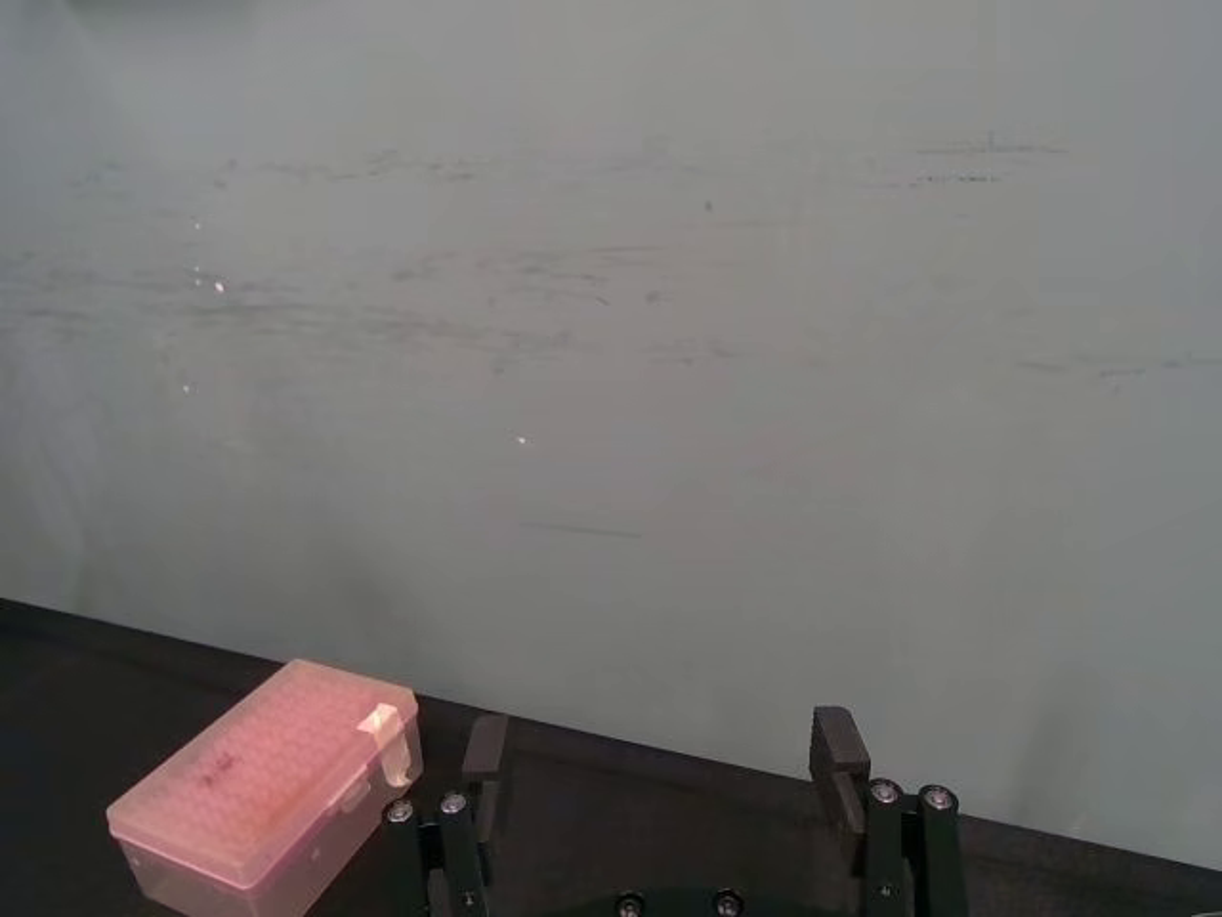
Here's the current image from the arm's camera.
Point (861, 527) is 0.0 centimeters above the table.
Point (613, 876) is 0.0 centimeters above the table.
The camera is 32.0 centimeters above the table.
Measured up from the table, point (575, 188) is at 27.0 centimeters.
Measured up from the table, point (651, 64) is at 35.4 centimeters.
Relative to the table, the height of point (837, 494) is 2.9 centimeters.
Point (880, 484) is 4.2 centimeters above the table.
